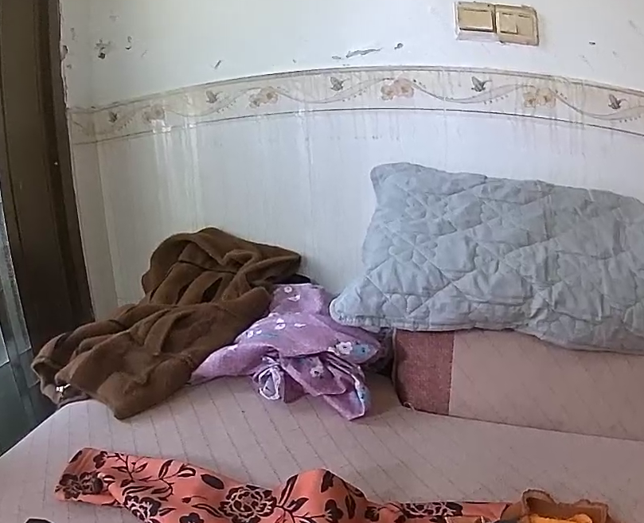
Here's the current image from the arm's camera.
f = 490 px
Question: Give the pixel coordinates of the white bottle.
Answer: Not found

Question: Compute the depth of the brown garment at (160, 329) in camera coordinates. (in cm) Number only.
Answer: 75.8

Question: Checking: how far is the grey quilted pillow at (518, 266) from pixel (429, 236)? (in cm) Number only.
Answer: 14.4

